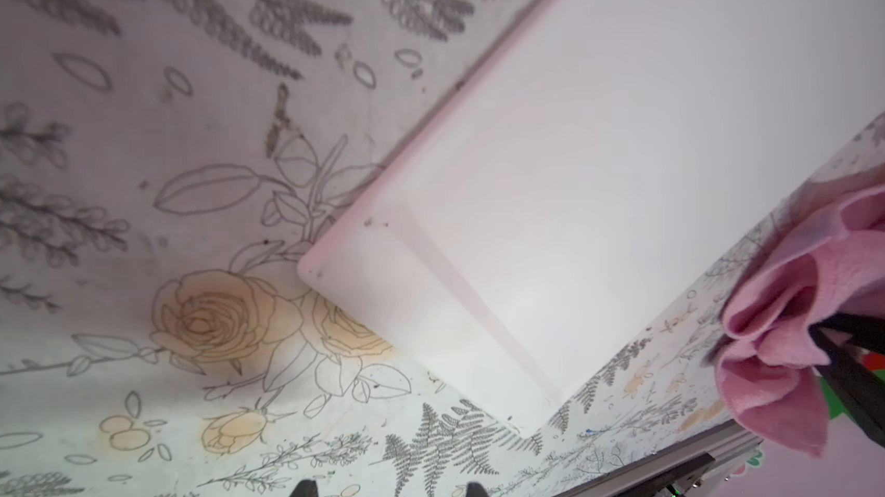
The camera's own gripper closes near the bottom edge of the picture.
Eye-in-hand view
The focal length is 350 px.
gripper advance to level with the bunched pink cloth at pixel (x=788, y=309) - 5.0 inches.
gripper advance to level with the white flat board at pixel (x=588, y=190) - 2.1 inches.
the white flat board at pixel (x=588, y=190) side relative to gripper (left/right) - Right.
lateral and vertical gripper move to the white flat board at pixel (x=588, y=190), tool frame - Right by 2.4 inches and up by 2.6 inches.
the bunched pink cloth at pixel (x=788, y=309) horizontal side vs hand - Right.
